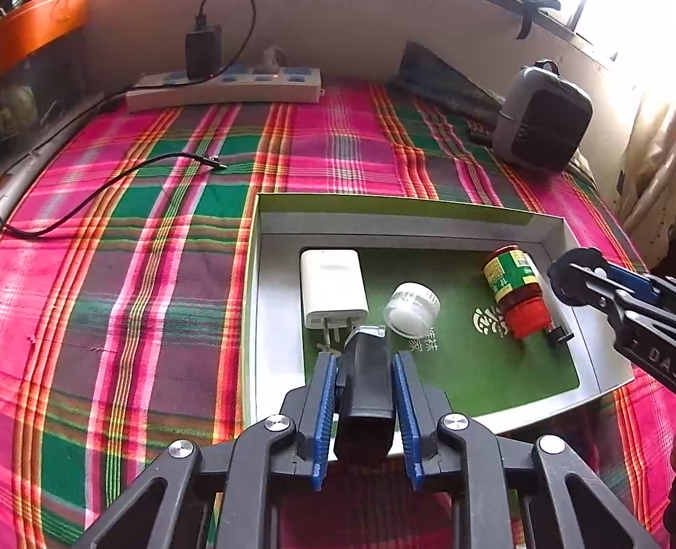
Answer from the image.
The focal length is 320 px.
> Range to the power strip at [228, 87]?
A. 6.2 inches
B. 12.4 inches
B
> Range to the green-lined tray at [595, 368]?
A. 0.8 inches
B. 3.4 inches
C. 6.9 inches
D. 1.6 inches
C
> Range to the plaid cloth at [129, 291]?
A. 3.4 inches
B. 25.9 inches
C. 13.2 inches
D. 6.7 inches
D
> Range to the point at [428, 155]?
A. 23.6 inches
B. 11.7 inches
B
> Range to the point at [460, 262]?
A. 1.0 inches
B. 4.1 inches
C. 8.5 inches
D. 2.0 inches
C
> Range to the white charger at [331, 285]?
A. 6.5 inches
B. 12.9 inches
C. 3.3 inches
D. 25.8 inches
A
